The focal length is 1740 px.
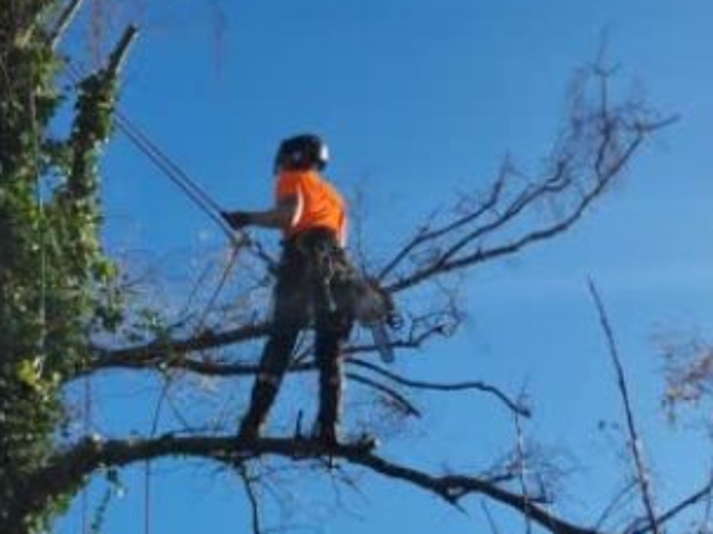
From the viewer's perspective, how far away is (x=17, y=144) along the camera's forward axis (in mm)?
8834

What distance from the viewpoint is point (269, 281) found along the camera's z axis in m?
9.33

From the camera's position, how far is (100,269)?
8.99 metres

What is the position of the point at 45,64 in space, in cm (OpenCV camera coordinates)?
(-163, -106, 912)

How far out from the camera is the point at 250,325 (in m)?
9.67

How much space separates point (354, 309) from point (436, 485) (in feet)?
3.10

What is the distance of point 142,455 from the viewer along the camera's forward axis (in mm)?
8522

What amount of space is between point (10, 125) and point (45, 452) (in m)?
1.72

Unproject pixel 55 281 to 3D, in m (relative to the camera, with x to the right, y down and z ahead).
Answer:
(-1.50, 0.07, 8.70)

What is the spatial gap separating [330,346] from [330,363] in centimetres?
8

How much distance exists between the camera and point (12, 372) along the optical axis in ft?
27.1

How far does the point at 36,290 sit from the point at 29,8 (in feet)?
5.40

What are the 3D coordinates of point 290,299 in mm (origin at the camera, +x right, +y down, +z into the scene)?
(-314, 157, 8291)

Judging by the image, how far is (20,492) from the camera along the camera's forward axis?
26.4ft

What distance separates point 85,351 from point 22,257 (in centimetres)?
64

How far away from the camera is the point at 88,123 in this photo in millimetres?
9379

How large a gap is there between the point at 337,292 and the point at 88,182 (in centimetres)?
169

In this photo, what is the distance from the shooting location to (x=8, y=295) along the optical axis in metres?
8.37
